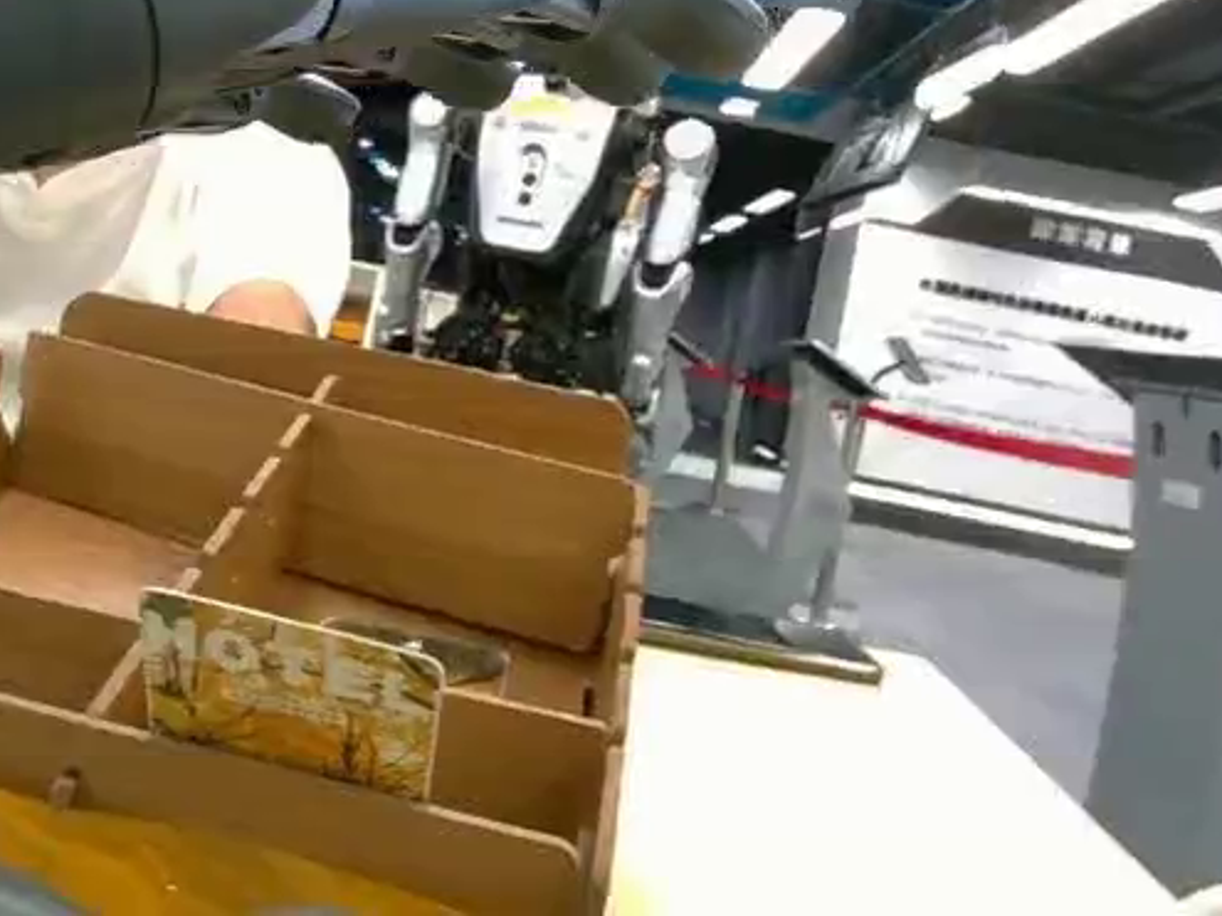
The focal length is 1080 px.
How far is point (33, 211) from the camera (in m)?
0.944
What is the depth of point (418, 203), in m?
2.397
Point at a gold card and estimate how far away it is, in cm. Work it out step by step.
Position in the image: (292, 690)
Edge pixels: (144, 655), (436, 730)
Span in pixels = √((436 - 144)² + (730 - 655)²) = 301 px
Real span ≈ 4.8 cm
Depth = focal length × real span / span in pixels = 1080 × 4.8 / 301 = 17.2 cm
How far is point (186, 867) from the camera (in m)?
0.177
